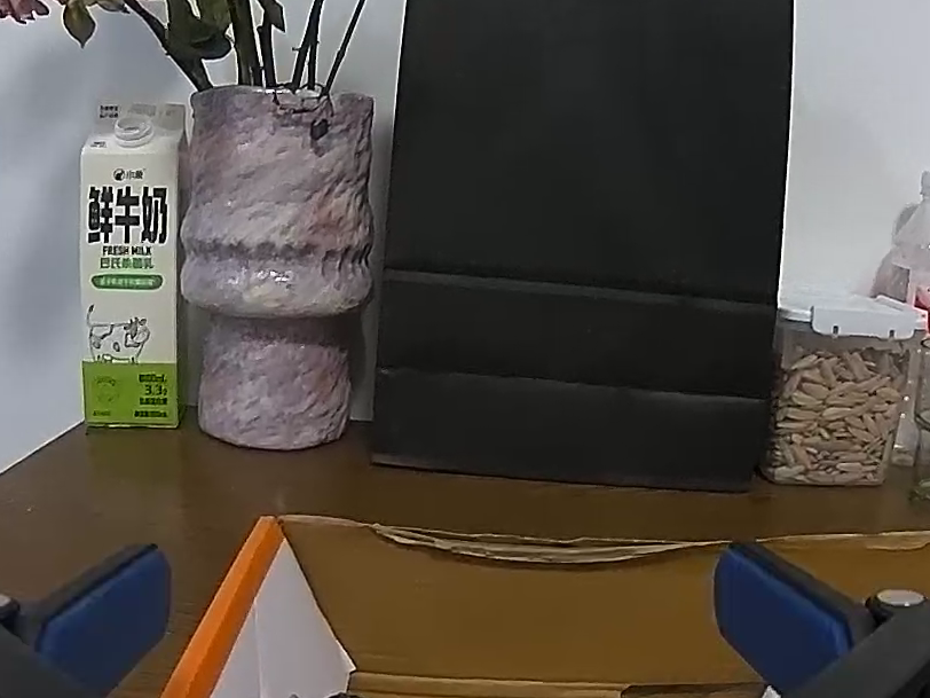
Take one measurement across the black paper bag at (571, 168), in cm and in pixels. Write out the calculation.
Real span ≈ 25.4 cm
Edges: (393, 154), (784, 185)
Span in the image = √((784 - 393)² + (185 - 154)²) = 392 px
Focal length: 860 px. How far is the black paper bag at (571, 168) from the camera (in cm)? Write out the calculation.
Distance = focal length · real span / span in the image = 860 · 25.4 / 392 = 55.7 cm
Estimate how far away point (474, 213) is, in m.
0.547
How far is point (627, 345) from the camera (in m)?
0.547
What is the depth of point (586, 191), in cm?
53.8
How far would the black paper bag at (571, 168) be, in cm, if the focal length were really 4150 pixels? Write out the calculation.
Distance = focal length · real span / span in the image = 4150 · 25.4 / 392 = 268.9 cm
